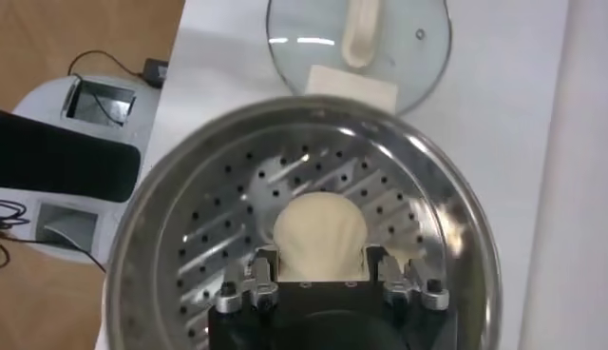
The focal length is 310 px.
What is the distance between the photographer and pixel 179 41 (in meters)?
0.464

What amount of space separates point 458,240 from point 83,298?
1.303m

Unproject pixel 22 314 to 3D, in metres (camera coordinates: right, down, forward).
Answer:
(-1.002, 0.470, 1.094)

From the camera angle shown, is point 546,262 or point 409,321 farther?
point 546,262

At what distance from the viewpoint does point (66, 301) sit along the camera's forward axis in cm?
110.5

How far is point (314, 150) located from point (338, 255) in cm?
12.0

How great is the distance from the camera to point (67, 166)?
2.549ft

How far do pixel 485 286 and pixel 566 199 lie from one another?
12.55 inches

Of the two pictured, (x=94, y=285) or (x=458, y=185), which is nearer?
(x=458, y=185)

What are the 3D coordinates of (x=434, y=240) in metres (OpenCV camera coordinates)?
(0.125, 0.058, 0.303)

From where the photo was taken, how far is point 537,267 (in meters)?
0.468

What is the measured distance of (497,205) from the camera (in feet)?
1.545

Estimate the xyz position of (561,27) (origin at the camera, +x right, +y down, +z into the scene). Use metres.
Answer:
(0.410, -0.246, 0.498)

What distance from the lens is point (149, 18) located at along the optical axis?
3.989ft

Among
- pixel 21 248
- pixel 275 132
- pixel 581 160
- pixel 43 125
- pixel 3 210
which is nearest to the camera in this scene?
pixel 275 132

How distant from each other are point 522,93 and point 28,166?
983mm

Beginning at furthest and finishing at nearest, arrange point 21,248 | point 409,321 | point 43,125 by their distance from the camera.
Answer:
point 21,248
point 43,125
point 409,321

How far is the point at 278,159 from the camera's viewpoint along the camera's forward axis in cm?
30.9

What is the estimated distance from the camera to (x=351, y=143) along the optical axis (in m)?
0.304

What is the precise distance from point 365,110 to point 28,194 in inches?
42.17

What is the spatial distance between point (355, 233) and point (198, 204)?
15.7 centimetres

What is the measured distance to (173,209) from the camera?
0.966ft

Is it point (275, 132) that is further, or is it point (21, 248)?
point (21, 248)
